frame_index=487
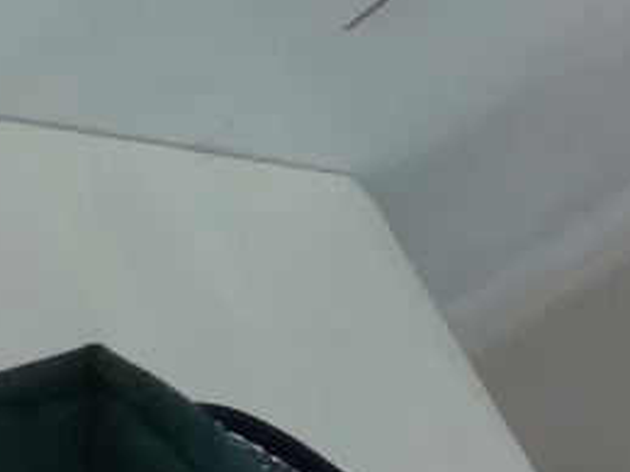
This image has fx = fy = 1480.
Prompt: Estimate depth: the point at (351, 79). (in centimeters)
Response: approximately 79.8 centimetres

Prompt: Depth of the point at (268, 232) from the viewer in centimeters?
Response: approximately 79.8 centimetres

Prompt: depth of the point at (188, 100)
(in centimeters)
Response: approximately 71.5 centimetres

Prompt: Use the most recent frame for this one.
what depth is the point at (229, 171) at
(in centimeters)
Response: approximately 79.8 centimetres

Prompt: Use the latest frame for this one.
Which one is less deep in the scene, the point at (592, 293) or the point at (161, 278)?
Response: the point at (161, 278)

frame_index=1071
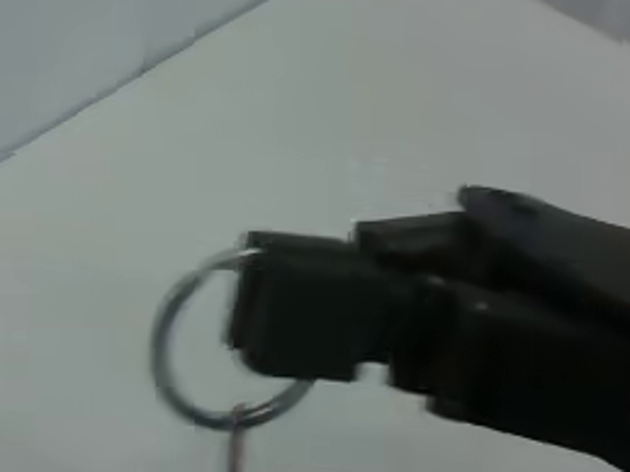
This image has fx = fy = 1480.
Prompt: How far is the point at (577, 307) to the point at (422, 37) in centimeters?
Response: approximately 43.6 centimetres

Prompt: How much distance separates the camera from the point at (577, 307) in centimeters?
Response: approximately 30.0 centimetres

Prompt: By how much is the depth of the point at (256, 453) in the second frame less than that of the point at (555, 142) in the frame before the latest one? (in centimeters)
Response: 60.0 centimetres

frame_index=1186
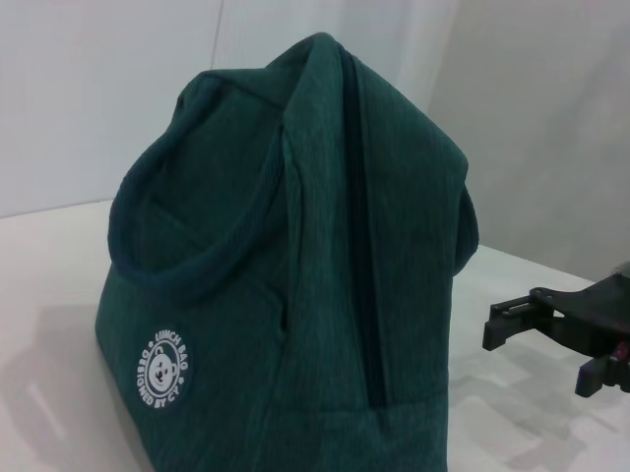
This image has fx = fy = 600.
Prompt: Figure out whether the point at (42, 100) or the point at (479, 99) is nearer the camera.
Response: the point at (42, 100)

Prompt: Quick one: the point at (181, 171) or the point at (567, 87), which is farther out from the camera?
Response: the point at (567, 87)

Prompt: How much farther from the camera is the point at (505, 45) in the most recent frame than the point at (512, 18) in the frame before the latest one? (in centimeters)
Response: 77.1 centimetres

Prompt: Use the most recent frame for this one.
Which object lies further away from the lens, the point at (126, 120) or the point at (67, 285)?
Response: the point at (126, 120)

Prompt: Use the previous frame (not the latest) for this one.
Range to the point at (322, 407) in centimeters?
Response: approximately 52.7 centimetres

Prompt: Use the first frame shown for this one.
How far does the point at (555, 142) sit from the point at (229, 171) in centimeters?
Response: approximately 37.6 centimetres

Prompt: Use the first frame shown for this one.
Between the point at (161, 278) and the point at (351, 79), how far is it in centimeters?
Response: approximately 18.4 centimetres

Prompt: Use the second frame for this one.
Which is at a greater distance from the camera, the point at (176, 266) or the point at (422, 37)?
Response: the point at (422, 37)

